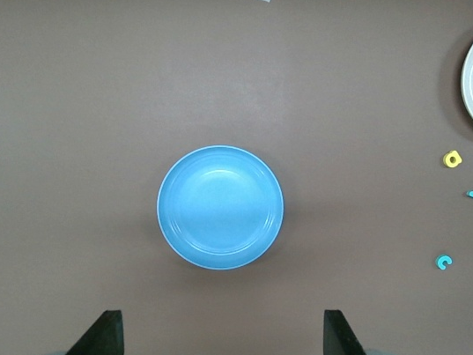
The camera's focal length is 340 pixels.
Alignment to the blue plate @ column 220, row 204, two components please: lateral and vertical. Answer in mm. Return JSON. Count left and down as positive.
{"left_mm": 31, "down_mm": -2}
what's the forward distance to the blue plate from the fingertips along the gripper's pointing direction
Answer in mm. Return JSON.
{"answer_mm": 391}
